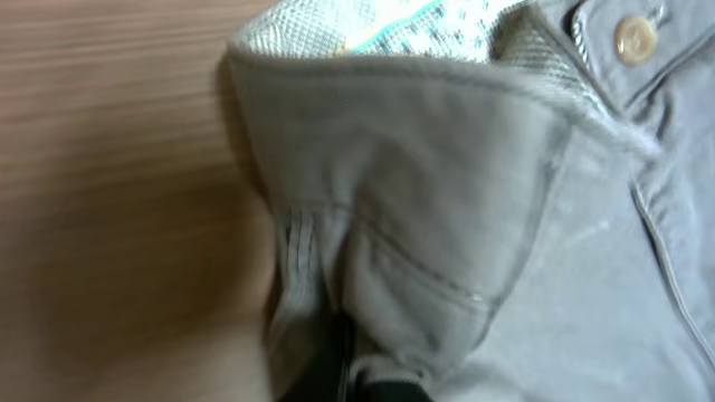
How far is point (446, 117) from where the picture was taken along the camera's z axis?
108 mm

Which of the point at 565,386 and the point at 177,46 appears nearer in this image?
the point at 177,46

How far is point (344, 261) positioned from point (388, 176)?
27mm

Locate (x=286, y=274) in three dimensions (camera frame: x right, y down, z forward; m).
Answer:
(-0.020, 0.020, 0.101)

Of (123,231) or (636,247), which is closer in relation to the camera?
(123,231)

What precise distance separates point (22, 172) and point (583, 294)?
0.169 metres

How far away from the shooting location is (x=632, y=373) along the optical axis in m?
0.132

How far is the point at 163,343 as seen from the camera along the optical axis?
99 millimetres

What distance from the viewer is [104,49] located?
0.297ft

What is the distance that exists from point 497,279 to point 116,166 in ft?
0.369

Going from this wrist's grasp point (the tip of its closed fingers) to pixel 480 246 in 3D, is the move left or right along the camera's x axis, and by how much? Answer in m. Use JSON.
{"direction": "right", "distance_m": 0.038}

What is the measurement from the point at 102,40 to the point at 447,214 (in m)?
0.103

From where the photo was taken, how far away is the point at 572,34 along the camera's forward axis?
0.121m

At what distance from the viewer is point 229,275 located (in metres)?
0.103

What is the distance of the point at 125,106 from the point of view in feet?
0.305

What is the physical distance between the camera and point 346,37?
0.101 m

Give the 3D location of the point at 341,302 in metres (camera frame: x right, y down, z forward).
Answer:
(-0.005, 0.028, 0.101)

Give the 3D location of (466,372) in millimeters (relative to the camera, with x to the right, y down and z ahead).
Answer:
(33, 53, 113)

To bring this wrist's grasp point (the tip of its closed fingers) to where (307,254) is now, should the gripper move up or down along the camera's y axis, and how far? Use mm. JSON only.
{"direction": "up", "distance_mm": 19}

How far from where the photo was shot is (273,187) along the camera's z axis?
0.333 feet

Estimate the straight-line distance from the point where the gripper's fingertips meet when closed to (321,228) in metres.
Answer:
0.028

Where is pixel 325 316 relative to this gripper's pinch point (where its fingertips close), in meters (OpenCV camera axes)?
(-0.009, -0.001, 0.009)

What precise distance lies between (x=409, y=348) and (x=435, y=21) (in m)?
0.098

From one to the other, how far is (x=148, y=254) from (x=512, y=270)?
0.354 feet

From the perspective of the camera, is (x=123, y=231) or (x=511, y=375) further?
(x=511, y=375)
